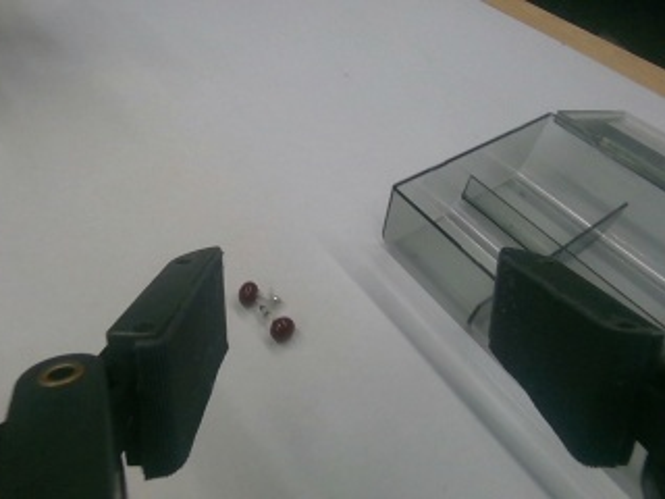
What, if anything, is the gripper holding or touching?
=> It does not appear to be holding anything.
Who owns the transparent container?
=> The photo does not allow me to tell.
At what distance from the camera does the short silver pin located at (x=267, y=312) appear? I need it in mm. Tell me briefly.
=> About 205 mm.
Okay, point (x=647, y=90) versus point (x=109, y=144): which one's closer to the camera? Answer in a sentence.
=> Point (x=109, y=144) is nearer.
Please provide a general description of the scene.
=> Two dark gripper fingers extend over a white surface, with open space between them. Two small, round, dark red items with silver metal parts lie on the surface, and a transparent container with internal dividers stands to the right.
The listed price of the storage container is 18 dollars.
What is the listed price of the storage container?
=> 18 dollars
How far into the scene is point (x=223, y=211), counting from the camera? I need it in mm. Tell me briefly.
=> Looks like 243 mm.
